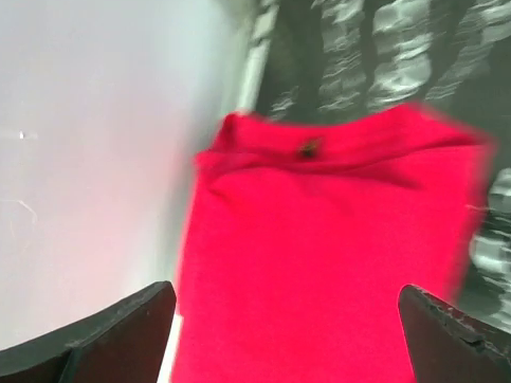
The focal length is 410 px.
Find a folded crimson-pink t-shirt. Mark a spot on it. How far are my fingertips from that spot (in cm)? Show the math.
Where the fingertips would meet: pixel (286, 295), depth ≈ 14.9 cm
Folded crimson-pink t-shirt: pixel (327, 271), depth ≈ 30.8 cm
Ahead = object depth − fingertip depth = 30.8 − 14.9 = 15.9 cm
Right of the fingertips ≈ 2.9 cm
Down from the fingertips ≈ 0.3 cm
Straight-line distance = √(ahead² + right² + down²) = √(15.9² + 2.9² + 0.3²) = 16.2 cm
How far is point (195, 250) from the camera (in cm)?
34.1
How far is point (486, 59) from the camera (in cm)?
30.2
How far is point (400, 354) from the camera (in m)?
0.280
